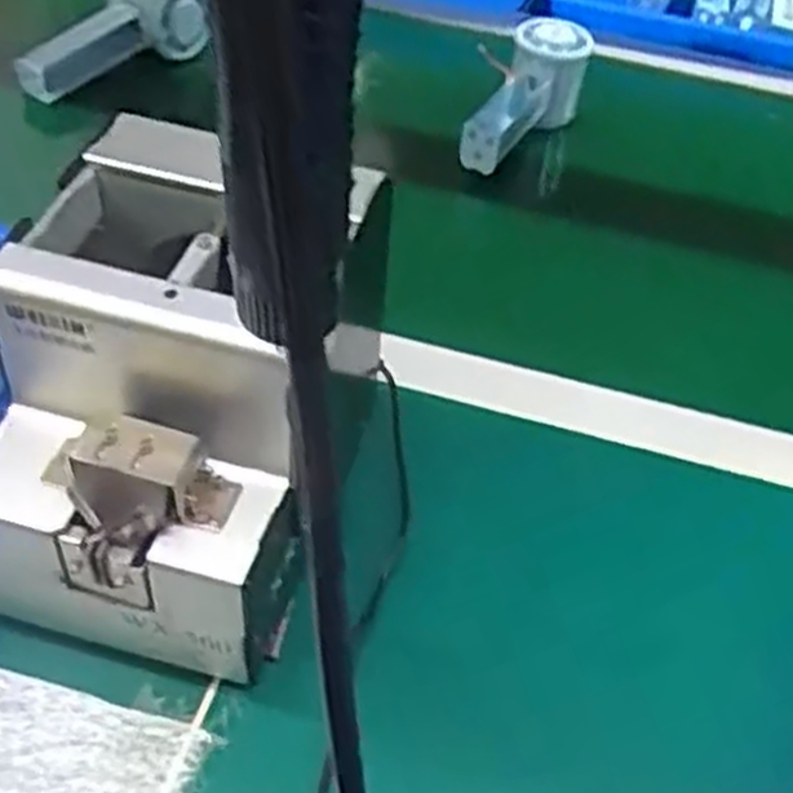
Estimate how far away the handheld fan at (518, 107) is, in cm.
74.4
